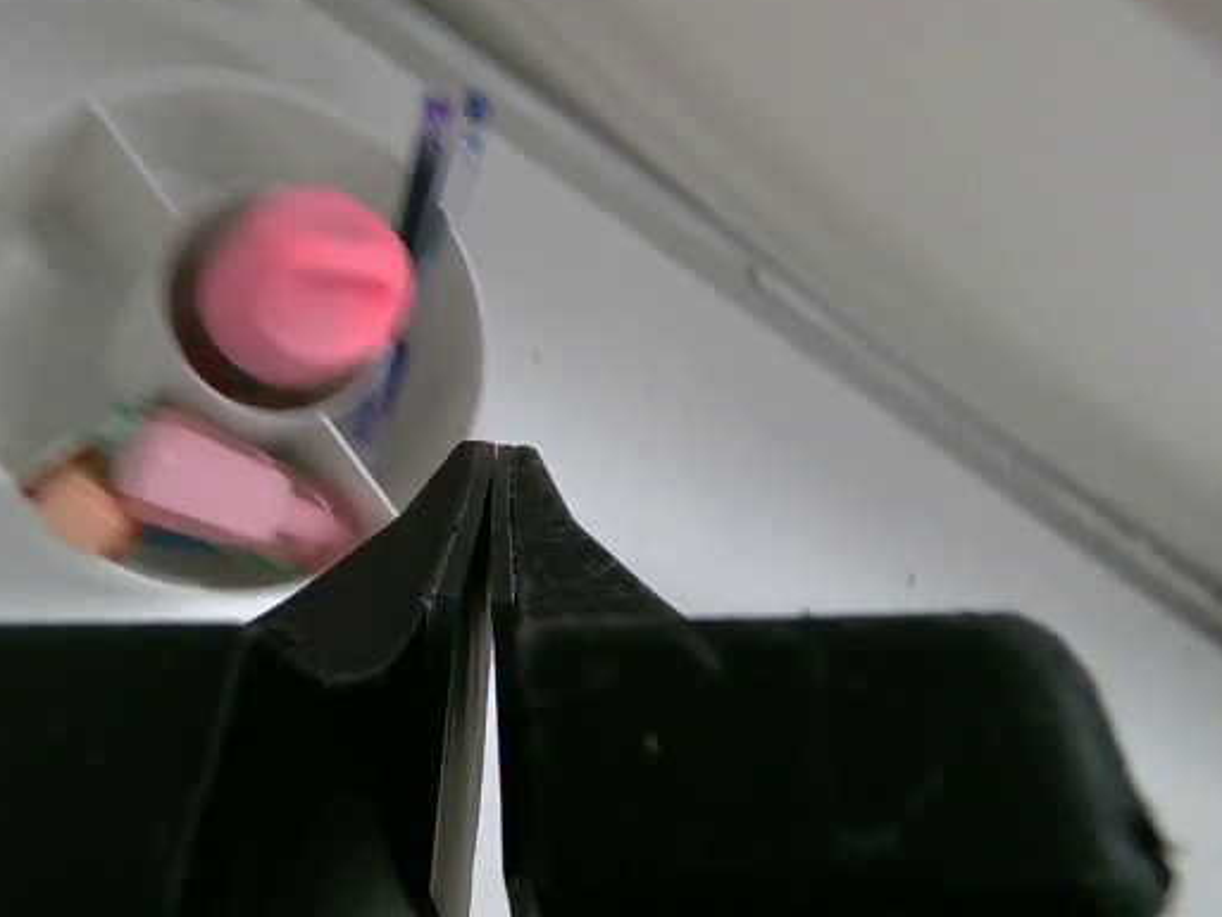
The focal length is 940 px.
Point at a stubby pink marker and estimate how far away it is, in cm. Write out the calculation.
Pixel: (186, 477)
Edge pixels: (215, 541), (255, 449)
Apparent size = √((255 − 215)² + (541 − 449)²) = 100 px
True size ≈ 2.5 cm
Depth = focal length × true size ÷ apparent size = 940 × 2.5 ÷ 100 = 23.5 cm
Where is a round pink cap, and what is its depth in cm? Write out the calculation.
Pixel: (303, 287)
Edge pixels: (248, 372), (365, 207)
Apparent size = √((365 − 248)² + (372 − 207)²) = 202 px
True size ≈ 4.6 cm
Depth = focal length × true size ÷ apparent size = 940 × 4.6 ÷ 202 = 21.4 cm
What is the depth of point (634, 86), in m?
0.456
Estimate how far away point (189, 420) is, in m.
0.232
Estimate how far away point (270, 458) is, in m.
0.249
